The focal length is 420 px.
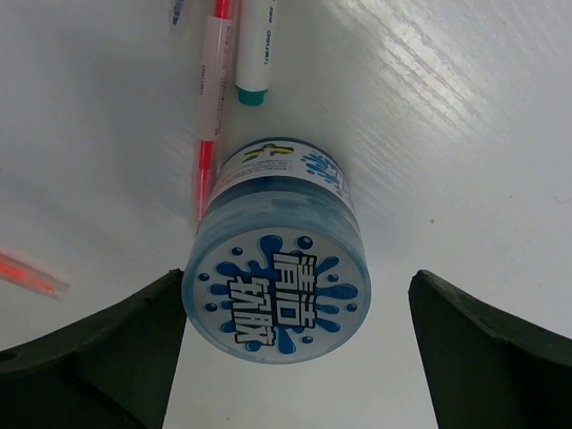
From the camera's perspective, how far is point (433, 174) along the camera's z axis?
191 mm

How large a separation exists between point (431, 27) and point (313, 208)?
0.293 ft

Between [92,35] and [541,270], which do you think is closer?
[92,35]

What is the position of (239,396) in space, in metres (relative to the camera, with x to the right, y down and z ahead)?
(-0.031, 0.121, 0.274)

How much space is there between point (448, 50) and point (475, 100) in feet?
0.084

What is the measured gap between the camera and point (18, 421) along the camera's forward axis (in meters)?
0.062

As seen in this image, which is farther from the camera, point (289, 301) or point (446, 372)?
point (289, 301)

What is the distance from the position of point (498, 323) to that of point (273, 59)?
12.7 centimetres

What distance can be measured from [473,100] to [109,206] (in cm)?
17.3

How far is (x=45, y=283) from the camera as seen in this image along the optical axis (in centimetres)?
22.6

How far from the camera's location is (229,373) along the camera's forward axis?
26.3 centimetres

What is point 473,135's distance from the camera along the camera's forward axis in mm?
181

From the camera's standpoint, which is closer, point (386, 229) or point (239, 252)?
point (239, 252)

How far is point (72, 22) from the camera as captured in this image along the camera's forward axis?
161 mm

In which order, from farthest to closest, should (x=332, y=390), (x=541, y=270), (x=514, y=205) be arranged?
1. (x=332, y=390)
2. (x=541, y=270)
3. (x=514, y=205)

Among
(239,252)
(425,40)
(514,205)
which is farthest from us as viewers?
(514,205)

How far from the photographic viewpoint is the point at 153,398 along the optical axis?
0.115 m

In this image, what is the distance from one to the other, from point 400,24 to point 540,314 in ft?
0.614

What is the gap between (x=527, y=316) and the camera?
236mm

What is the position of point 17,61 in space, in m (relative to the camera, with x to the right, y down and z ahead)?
(-0.106, -0.060, 0.168)

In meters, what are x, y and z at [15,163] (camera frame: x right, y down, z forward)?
(-0.122, -0.023, 0.191)

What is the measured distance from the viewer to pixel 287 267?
0.438 feet

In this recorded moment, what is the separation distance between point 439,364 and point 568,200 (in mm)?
136
